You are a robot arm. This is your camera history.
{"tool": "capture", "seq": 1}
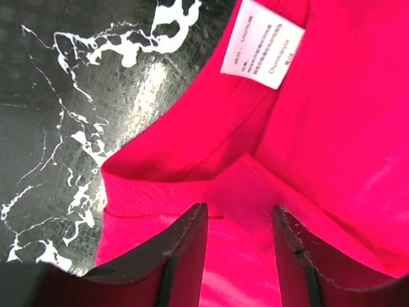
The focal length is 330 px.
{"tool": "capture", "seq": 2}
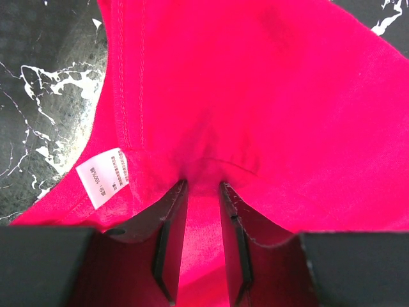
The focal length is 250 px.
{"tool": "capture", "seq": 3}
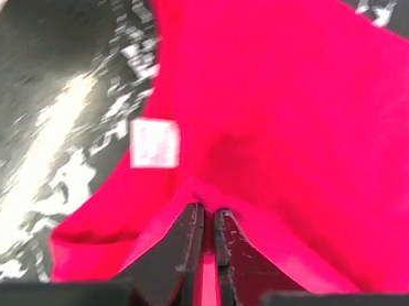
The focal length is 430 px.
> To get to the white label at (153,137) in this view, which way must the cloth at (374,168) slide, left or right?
left
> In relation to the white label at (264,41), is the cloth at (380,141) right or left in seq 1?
right
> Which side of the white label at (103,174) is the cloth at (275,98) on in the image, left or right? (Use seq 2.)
right
